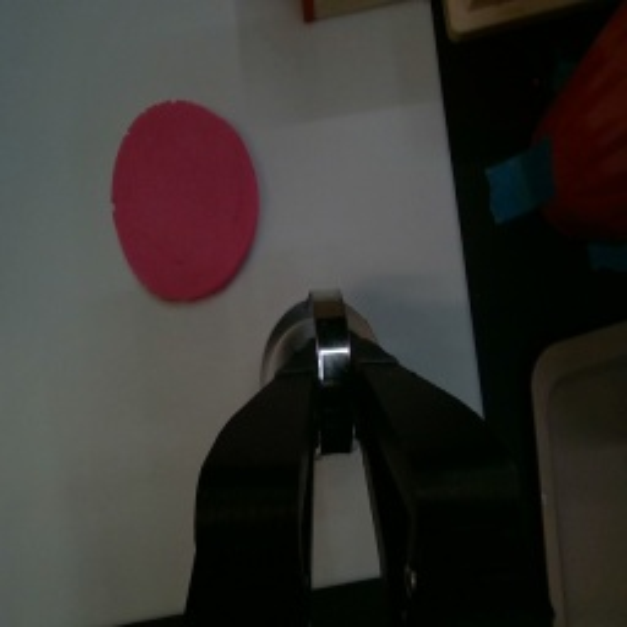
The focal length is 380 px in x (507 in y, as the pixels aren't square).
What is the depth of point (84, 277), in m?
0.212
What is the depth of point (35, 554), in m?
0.208
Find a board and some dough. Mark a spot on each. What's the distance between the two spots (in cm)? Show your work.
Board: pixel (341, 172), depth: about 21.3 cm
Dough: pixel (189, 202), depth: about 20.6 cm
Gap in the image plane: about 8.3 cm
Depth gap = 21.3 - 20.6 = 0.7 cm
Distance = sqrt(gap in the image plane^2 + depth gap^2) = sqrt(8.3^2 + 0.7^2) = 8.3 cm
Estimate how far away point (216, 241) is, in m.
0.206
